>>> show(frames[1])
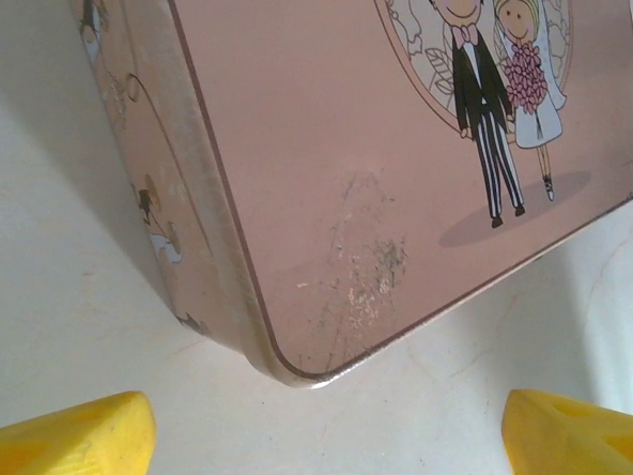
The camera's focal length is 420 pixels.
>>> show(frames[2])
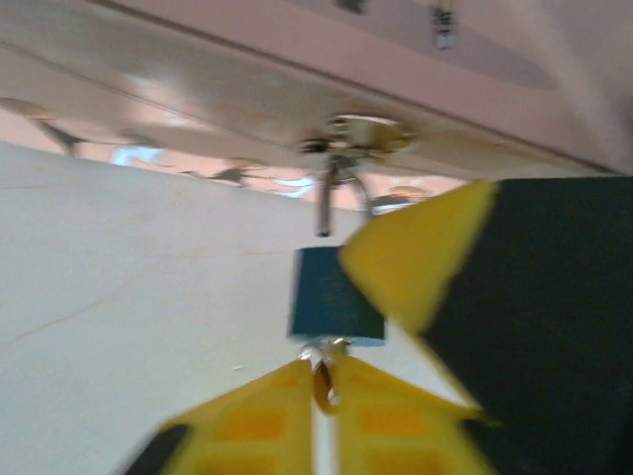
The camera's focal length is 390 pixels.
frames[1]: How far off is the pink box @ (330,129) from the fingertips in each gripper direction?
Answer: Right: 0.1 cm; up: 5.5 cm; forward: 4.2 cm.
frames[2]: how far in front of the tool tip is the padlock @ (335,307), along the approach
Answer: 0.6 cm.
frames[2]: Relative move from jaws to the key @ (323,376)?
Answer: Left: 0.0 cm; up: 1.0 cm; back: 0.8 cm.
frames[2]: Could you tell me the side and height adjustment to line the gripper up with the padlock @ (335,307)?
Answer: Right: 0.3 cm; up: 1.7 cm.
